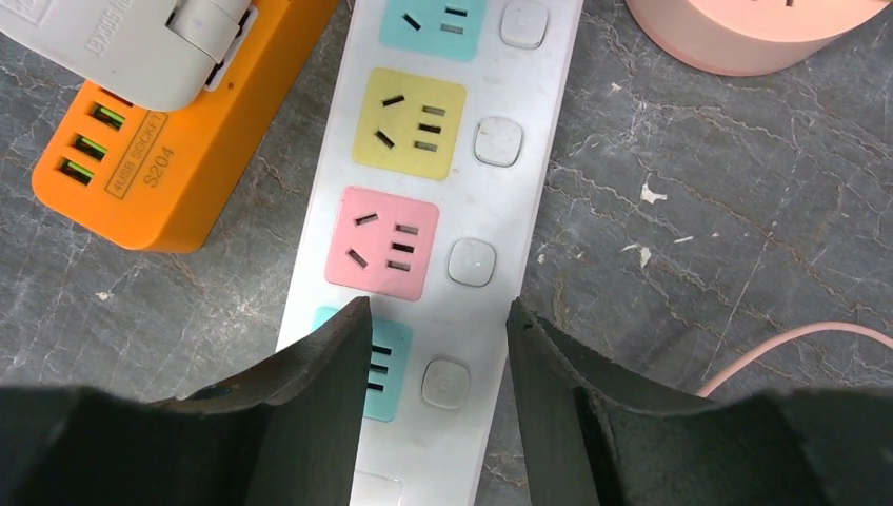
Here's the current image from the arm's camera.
Between the white adapter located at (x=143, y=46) and the white power strip located at (x=417, y=234), which has the larger pixel column number, counting from the image's left edge: the white adapter or the white power strip located at (x=417, y=234)?
Answer:
the white power strip
Pushed sideways the long way to the frame's border, which border does the white adapter hit, right or left?
Answer:
right
Splitting the picture with one vertical line so the orange plastic power strip located at (x=138, y=171) and the white power strip located at (x=417, y=234) land on different sides, which side gets the orange plastic power strip located at (x=138, y=171): left or right?
Answer:
left
If the camera rolled a half turn around its lens axis, which side of the image would the orange plastic power strip located at (x=138, y=171) be on, right or left?
Answer:
right
Suppose you tipped the photo onto its side so its top edge faced right. Which of the white adapter or the white power strip located at (x=417, y=234) would sit nearer the right edge?
Answer:
the white adapter
